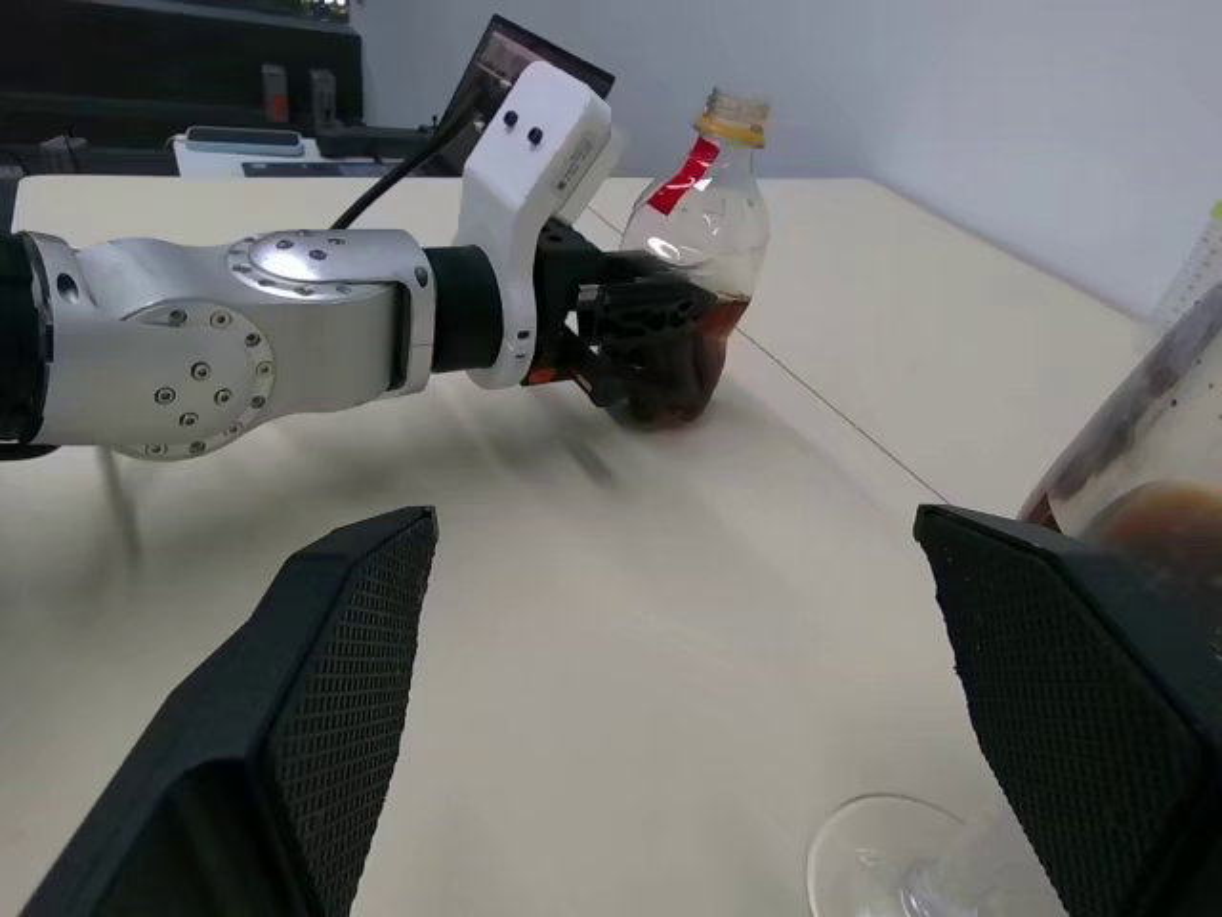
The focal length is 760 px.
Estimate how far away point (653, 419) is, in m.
0.38
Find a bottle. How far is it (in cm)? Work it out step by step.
Pixel: (697, 220)
Edge pixels: (638, 425), (740, 97)
Size in pixels = sqrt((740 - 638)^2 + (425 - 97)^2) = 343 px
Real size: about 15.3 cm
Depth = focal length * real size / size in pixels = 760 * 15.3 / 343 = 33.9 cm
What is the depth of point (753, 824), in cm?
21.9
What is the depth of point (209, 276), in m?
0.23
